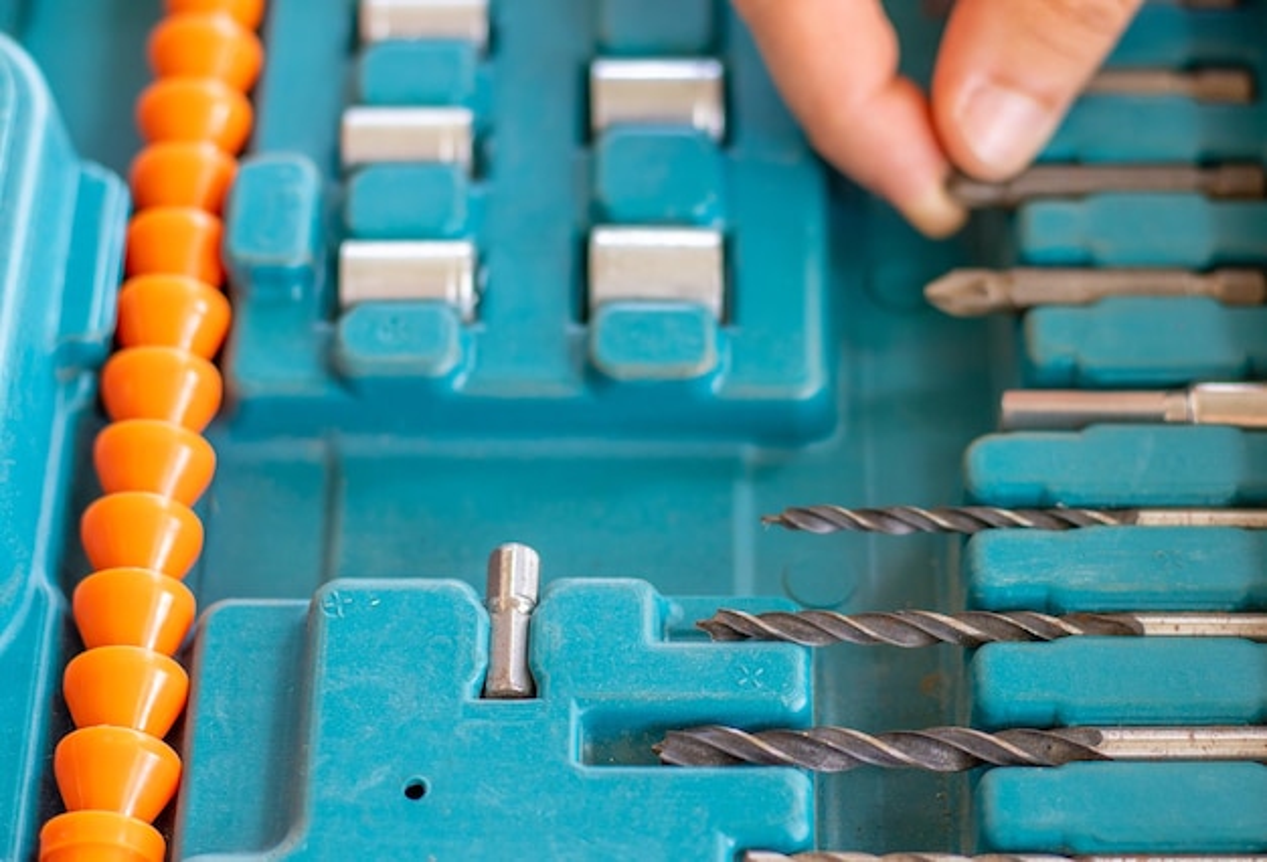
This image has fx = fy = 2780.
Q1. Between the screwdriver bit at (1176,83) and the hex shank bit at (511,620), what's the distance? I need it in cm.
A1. 14.0 centimeters

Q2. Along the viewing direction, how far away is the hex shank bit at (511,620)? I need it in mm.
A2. 381 millimeters

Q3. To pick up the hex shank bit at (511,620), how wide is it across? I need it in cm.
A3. 0.6 centimeters

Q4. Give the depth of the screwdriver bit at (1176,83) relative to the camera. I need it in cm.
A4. 43.5 centimeters

